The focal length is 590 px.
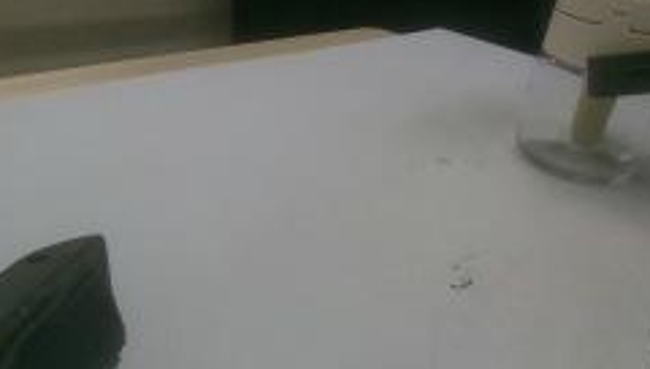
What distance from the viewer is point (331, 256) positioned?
0.876 ft

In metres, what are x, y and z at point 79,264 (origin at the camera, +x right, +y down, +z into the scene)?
(-0.034, 0.011, 0.082)

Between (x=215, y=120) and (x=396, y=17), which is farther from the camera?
(x=396, y=17)

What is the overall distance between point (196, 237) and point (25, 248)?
71 millimetres

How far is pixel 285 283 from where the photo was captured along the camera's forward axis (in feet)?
0.806

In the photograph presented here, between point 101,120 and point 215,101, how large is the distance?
0.082m

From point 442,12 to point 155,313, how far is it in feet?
3.107

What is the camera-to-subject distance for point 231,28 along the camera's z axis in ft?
5.453

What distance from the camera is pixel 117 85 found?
42.9 cm

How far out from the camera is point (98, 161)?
32.4cm

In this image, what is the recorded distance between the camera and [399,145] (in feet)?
1.276

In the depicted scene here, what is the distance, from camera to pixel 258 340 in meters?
0.213

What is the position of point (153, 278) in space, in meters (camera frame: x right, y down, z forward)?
(-0.070, 0.038, 0.239)

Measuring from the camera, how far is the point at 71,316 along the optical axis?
7.8 centimetres

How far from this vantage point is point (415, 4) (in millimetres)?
1104

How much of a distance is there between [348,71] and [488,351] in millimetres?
339

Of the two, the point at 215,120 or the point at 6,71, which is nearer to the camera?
the point at 215,120

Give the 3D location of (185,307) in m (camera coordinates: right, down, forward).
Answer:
(-0.054, 0.048, 0.225)

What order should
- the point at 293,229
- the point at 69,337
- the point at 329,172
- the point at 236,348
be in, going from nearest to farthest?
1. the point at 69,337
2. the point at 236,348
3. the point at 293,229
4. the point at 329,172

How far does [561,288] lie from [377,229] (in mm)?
90

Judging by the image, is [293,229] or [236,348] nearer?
[236,348]

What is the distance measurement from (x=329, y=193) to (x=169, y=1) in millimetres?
1486

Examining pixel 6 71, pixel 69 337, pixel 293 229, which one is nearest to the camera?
pixel 69 337
